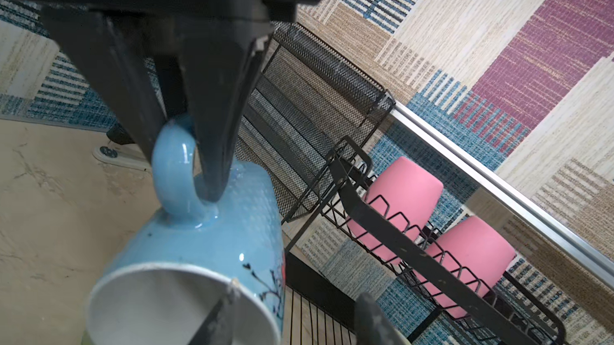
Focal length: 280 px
Gripper pointing at the blue mug with under 25 mm of offset from its axis?
Answer: nope
What forward distance along the approach axis separates the fingertips from the blue mug (millimeters)? Digits only.
Answer: 23
